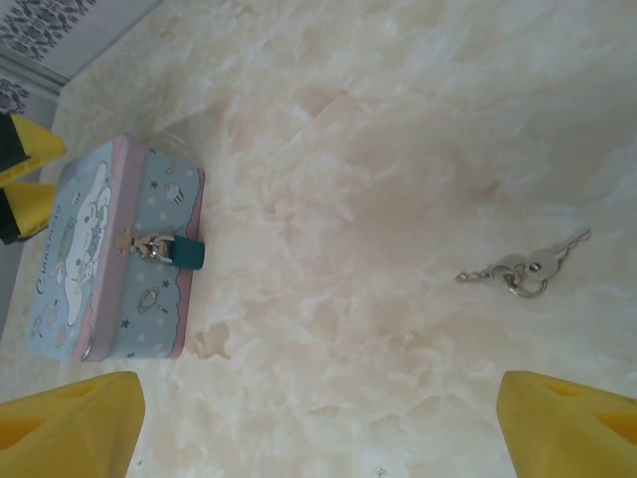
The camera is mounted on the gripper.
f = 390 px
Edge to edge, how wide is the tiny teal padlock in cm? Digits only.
2.4
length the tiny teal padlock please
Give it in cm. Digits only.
4.5
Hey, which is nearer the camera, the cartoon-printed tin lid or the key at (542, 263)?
key
